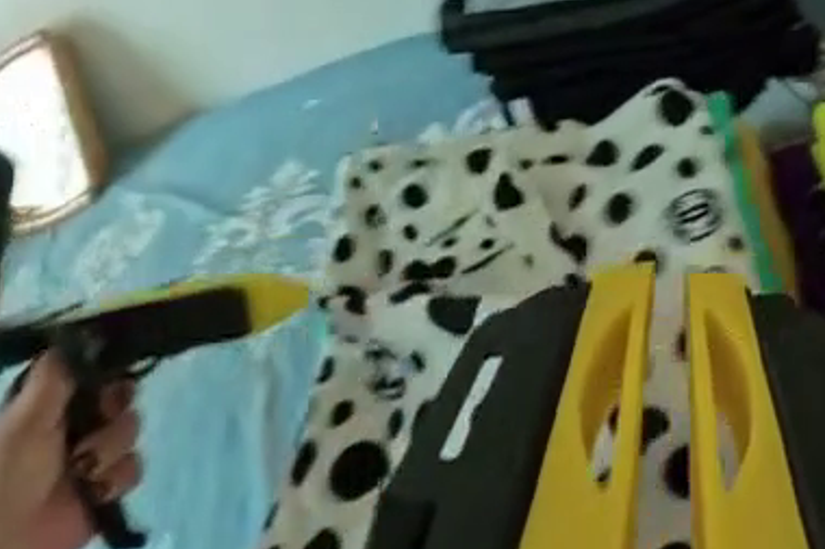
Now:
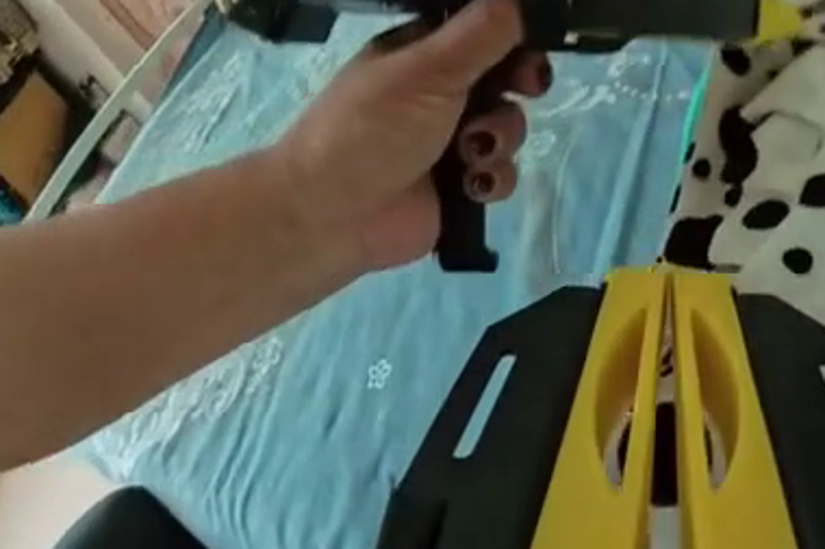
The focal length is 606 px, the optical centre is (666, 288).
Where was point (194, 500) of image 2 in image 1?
out of view
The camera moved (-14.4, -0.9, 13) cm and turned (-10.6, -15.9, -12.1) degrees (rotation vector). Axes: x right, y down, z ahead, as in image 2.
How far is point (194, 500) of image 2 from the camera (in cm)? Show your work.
In image 1: out of view, so can't triangulate
Depth ≈ 46.3 cm
